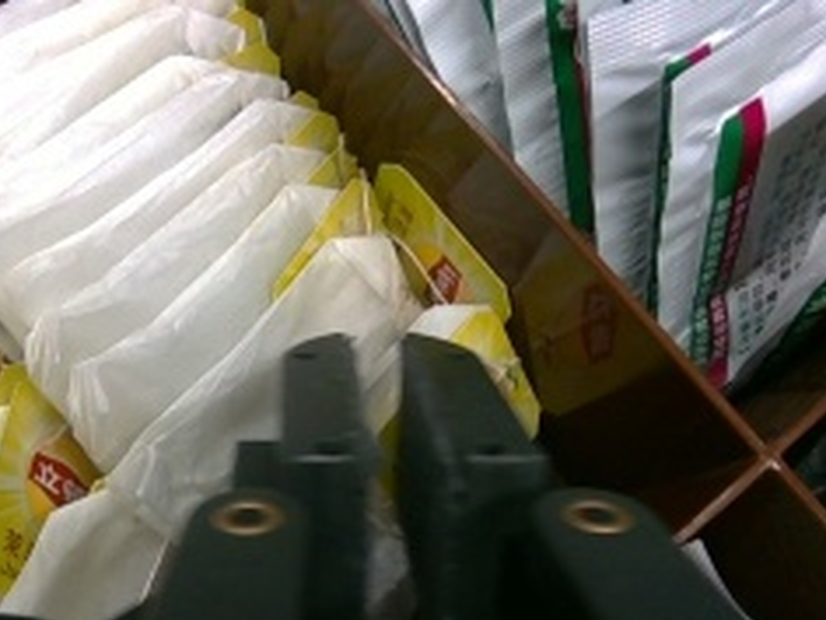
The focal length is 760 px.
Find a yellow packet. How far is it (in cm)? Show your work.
Location: (453, 278)
Edges: (407, 275), (458, 231)
Size in the image = sqrt((458 - 407)**2 + (275 - 231)**2) = 67 px
Actual size ~ 1.1 cm
Distance = focal length * actual size / size in the image = 760 * 1.1 / 67 = 12.5 cm
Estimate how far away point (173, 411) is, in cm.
10.2
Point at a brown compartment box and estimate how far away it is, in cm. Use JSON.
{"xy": [649, 436], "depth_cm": 10.4}
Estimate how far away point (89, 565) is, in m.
0.10
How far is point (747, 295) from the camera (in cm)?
12.2
